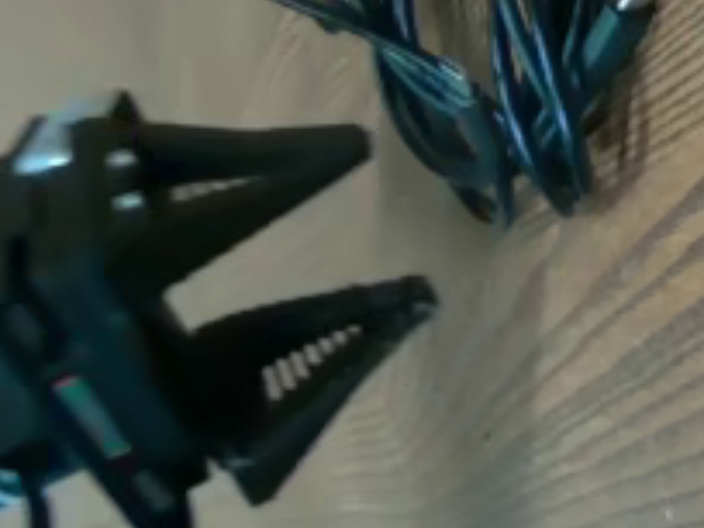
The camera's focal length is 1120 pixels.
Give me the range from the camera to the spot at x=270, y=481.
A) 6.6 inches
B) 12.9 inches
B
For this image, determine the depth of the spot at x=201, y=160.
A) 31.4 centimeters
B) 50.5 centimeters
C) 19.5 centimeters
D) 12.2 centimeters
A
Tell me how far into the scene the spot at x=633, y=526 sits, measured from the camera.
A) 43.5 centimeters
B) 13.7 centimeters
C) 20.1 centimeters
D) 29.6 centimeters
D
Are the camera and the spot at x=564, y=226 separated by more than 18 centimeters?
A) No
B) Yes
B
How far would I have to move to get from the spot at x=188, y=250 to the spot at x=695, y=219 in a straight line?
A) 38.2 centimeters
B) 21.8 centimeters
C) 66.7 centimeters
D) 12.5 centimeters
D
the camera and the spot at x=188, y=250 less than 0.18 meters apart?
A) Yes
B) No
B
